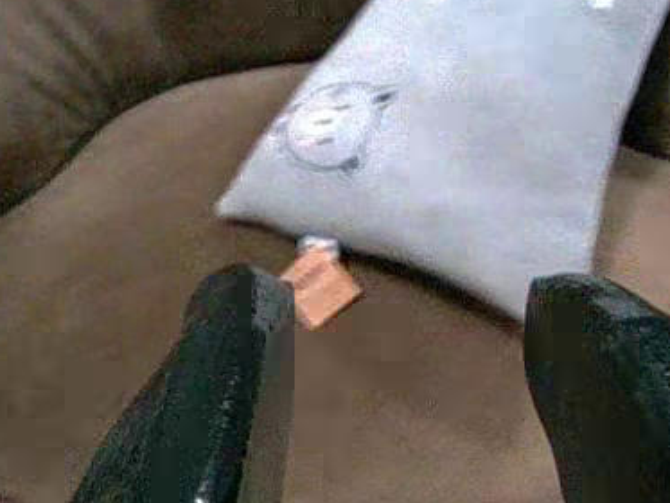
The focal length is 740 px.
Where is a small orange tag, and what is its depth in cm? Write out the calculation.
Pixel: (320, 282)
Opposite edges: (297, 260), (337, 313)
Size in the image = sqrt((337 - 297)^2 + (313 - 260)^2) = 66 px
Actual size: about 4.7 cm
Distance from the camera = focal length * actual size / size in the image = 740 * 4.7 / 66 = 52.7 cm
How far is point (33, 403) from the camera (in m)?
0.507
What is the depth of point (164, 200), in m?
0.629
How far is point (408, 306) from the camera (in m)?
0.523
